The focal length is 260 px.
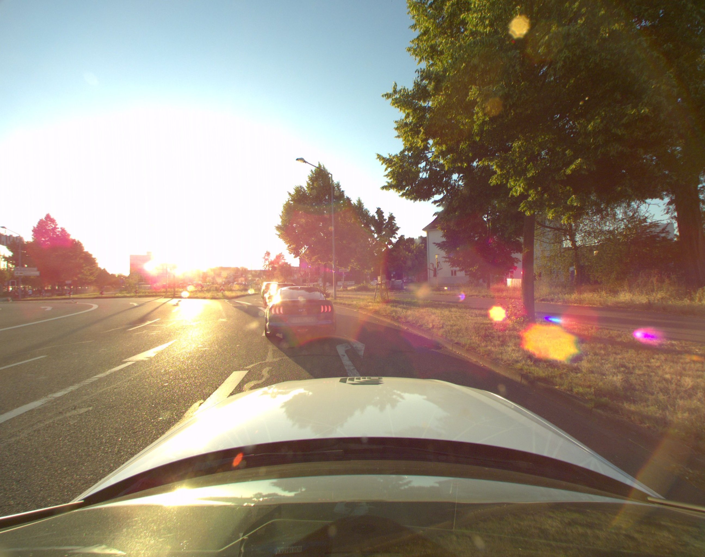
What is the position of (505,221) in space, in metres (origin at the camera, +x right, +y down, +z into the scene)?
(5.09, -1.87, 9.07)

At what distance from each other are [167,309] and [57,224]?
187 feet

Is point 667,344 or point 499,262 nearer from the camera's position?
point 667,344

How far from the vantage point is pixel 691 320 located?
778cm

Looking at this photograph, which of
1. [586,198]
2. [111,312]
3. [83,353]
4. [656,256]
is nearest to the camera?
[586,198]

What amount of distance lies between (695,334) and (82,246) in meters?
77.3

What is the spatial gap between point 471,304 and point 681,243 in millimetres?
8602

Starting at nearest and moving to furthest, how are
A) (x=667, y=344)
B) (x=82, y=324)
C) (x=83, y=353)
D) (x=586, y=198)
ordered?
(x=586, y=198) < (x=667, y=344) < (x=83, y=353) < (x=82, y=324)

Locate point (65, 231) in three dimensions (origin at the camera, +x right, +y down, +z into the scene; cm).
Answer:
(-5600, -866, 5056)

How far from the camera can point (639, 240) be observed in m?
18.1

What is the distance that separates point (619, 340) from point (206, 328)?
11.6 m

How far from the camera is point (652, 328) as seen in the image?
707cm

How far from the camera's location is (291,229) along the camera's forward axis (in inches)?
870

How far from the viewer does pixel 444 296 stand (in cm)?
2019

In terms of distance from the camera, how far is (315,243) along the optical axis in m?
21.1

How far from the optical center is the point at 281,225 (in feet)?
74.0

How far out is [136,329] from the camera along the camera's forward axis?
8.89 m

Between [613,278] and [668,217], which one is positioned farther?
[613,278]

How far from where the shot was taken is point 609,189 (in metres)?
5.38

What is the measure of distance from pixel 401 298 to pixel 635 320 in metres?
13.6

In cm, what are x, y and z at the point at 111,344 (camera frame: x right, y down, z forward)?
(-633, 172, 679)

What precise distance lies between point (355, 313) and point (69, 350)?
9487 millimetres

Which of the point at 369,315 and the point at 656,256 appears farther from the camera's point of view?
the point at 656,256
